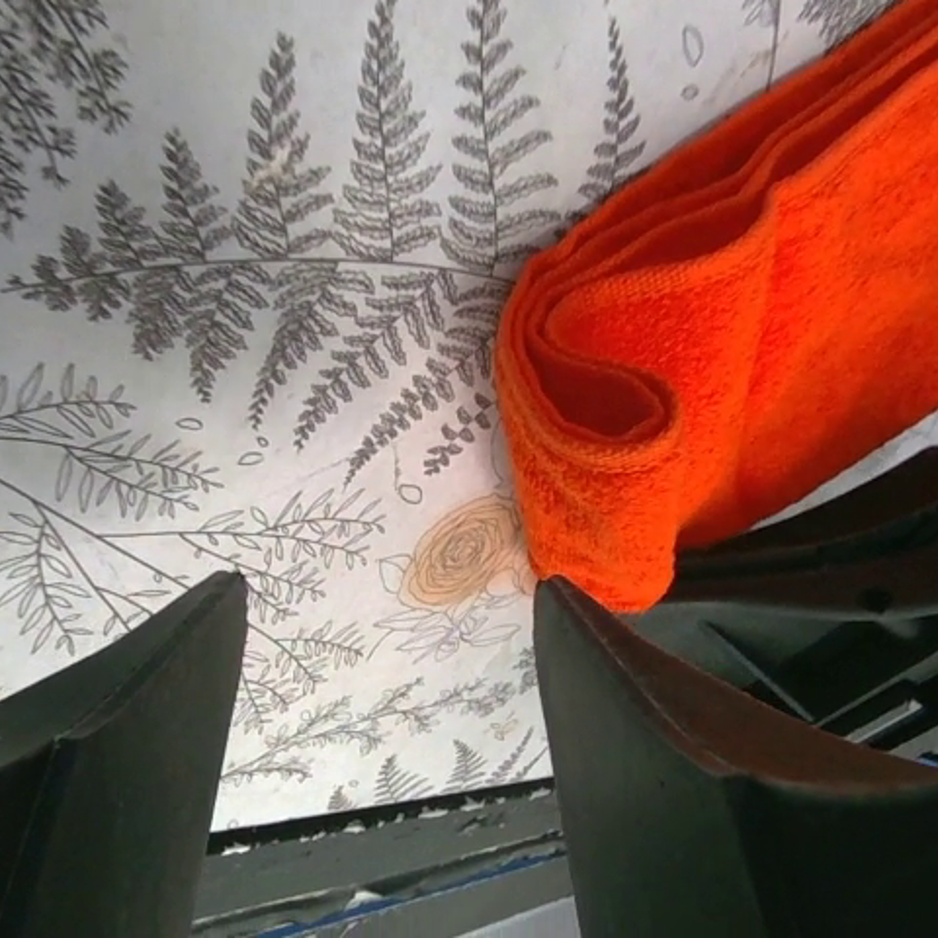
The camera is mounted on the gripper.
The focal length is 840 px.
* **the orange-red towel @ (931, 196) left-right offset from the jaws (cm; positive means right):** +13.2
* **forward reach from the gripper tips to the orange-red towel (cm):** 10.4
